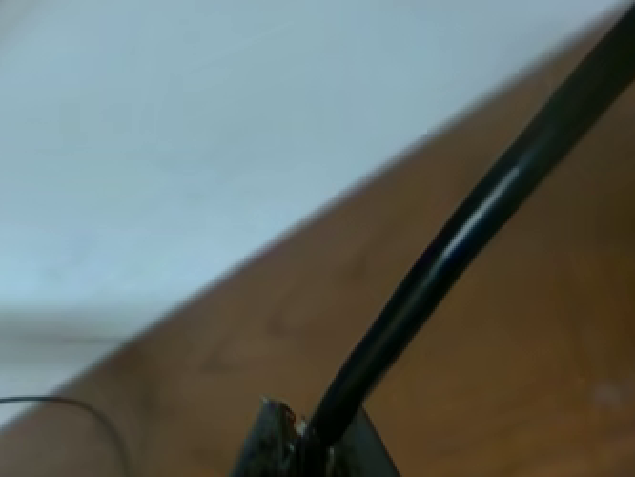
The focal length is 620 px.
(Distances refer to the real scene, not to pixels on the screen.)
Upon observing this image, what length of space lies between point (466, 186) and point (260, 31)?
0.23 metres

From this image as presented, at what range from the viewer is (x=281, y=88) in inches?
22.09

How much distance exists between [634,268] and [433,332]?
0.536 ft

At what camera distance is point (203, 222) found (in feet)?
2.18

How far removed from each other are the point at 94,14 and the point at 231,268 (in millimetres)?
334

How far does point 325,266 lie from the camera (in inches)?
25.59

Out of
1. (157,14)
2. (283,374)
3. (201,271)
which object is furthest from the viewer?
(201,271)

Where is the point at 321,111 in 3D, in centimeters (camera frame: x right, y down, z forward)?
(0.3, -12.0, 58.7)

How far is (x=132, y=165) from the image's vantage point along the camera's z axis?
1.944ft

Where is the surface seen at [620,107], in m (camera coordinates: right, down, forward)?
(0.255, -0.110, 0.525)

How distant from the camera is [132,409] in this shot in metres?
0.73

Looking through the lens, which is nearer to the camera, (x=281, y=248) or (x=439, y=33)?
(x=439, y=33)

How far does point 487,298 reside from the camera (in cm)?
51.8

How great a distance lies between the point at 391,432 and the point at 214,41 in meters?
0.36

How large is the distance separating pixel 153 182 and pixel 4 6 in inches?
8.10

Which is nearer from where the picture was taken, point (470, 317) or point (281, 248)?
point (470, 317)

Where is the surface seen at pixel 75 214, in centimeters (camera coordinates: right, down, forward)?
(-24.8, -2.4, 62.6)

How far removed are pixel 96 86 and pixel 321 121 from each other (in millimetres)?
207

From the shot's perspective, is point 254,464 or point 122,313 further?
point 122,313

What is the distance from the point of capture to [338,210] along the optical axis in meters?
0.68

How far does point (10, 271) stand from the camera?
67.0 cm

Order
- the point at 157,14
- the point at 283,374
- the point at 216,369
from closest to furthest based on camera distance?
the point at 157,14 → the point at 283,374 → the point at 216,369

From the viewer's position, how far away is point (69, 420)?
0.80m
